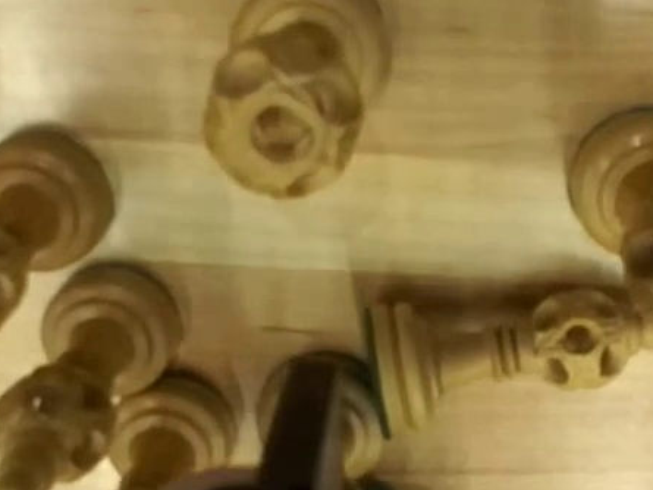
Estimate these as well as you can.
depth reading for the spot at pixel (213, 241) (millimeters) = 230
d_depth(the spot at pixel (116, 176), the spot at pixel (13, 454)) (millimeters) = 43
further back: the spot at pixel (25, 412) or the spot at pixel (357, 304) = spot at pixel (357, 304)
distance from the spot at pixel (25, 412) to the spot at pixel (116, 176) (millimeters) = 57
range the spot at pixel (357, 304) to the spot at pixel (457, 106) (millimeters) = 48
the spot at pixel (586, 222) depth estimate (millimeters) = 210
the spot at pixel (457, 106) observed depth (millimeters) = 214
